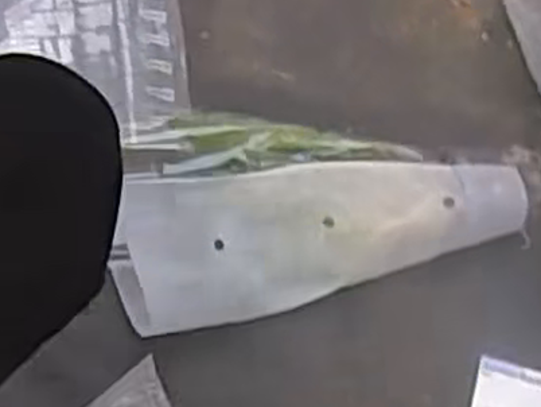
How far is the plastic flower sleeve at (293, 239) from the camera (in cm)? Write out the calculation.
Edges: (108, 263), (528, 194)
Physical size ≈ 36.6 cm
Size in the image = √((528 - 108)² + (263 - 194)²) = 426 px
Focal length ≈ 970 px
Distance = focal length · physical size / size in the image = 970 · 36.6 / 426 = 83.3 cm
